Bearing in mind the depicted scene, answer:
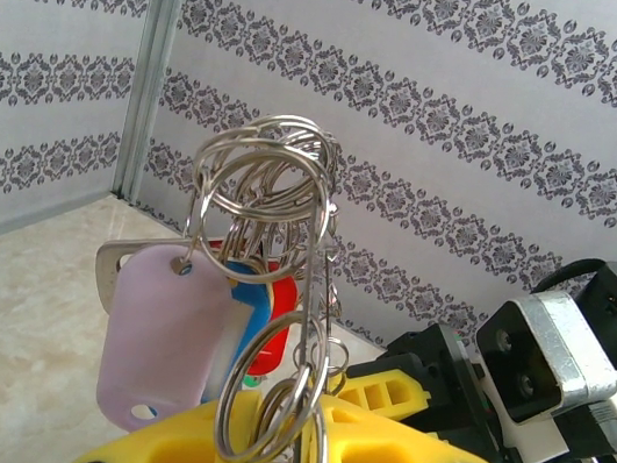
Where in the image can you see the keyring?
(320, 233)

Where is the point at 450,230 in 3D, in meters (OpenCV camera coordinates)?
(0.216, 0.000, 0.715)

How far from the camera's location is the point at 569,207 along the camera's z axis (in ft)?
2.13

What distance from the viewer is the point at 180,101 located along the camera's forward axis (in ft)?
2.64

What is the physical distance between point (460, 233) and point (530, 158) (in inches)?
5.51

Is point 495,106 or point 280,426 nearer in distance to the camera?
point 280,426

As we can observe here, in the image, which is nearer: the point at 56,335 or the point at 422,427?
the point at 422,427

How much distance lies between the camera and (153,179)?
0.87 metres

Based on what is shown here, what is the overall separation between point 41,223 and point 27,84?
0.20 meters

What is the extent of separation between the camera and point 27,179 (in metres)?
0.67

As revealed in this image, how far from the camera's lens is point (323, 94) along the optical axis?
2.355ft

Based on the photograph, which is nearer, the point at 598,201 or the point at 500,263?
the point at 598,201

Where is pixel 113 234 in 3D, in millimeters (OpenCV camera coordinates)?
(-314, 5, 716)

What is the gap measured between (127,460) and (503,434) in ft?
0.65

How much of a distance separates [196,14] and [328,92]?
257 millimetres

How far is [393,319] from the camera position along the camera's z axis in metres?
0.79

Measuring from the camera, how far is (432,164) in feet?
2.28

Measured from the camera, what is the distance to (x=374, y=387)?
0.21 meters
